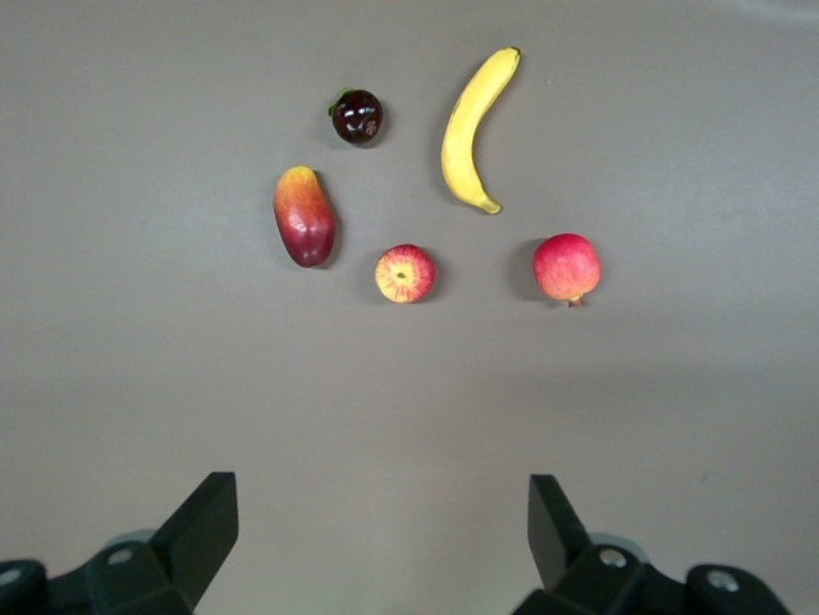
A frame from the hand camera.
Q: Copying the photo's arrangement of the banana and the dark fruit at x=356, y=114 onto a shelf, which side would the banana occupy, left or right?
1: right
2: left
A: 1
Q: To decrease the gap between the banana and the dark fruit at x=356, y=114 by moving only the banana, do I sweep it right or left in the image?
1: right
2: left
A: 2
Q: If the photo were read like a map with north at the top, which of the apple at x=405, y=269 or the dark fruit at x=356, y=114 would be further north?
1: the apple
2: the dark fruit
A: 2
